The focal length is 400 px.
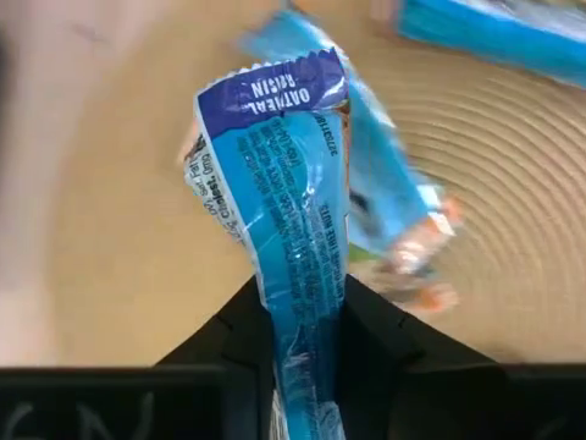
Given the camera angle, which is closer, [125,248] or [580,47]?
[580,47]

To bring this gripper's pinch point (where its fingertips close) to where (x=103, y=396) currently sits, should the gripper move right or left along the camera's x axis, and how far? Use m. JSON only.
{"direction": "left", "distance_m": 0.020}

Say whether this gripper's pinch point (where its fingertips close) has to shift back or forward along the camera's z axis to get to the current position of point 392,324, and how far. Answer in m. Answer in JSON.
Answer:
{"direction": "back", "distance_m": 0.038}

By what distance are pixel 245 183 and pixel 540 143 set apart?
0.519 feet

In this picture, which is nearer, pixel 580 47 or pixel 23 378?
pixel 23 378

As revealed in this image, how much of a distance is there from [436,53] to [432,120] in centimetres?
2.9

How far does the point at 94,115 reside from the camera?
20.6 cm

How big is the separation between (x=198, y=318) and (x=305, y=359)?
0.14 m

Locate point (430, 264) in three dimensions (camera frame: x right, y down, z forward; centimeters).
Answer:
(6.4, 2.1, 19.0)

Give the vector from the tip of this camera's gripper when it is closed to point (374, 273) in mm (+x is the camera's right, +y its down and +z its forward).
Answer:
(33, 6, 73)

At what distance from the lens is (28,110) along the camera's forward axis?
8.32 inches

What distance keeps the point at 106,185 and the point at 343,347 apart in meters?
0.17

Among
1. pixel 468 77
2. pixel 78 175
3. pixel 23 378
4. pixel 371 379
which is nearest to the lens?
pixel 23 378

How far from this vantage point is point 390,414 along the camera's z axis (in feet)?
0.21

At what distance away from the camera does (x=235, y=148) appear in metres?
0.07

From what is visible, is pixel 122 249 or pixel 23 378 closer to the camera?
pixel 23 378

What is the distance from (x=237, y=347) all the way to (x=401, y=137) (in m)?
0.15

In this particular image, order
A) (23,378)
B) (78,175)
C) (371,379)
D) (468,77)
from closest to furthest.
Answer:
(23,378) → (371,379) → (468,77) → (78,175)

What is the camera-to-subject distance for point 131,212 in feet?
0.68

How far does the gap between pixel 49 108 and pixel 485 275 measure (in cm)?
23.9

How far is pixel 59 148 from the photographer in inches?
8.32

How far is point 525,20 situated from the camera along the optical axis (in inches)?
5.73

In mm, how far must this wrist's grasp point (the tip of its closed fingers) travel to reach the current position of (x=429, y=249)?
93

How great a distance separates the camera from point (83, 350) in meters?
0.22

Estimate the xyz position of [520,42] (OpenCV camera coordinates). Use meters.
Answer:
(0.083, -0.065, 0.148)

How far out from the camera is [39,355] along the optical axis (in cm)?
23.0

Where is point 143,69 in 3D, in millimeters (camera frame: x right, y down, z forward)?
(-77, -77, 198)
